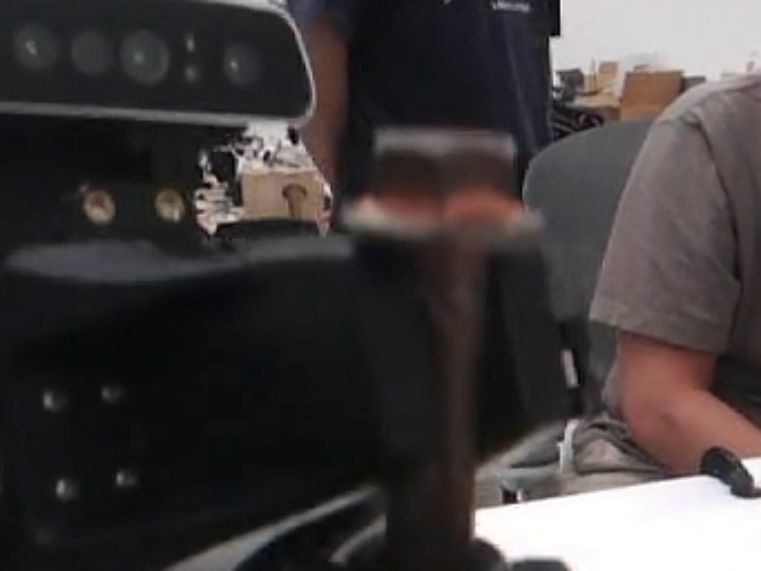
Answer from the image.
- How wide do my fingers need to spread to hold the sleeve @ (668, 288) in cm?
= 10.7
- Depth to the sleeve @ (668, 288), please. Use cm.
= 93.6
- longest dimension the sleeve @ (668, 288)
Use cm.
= 17.8
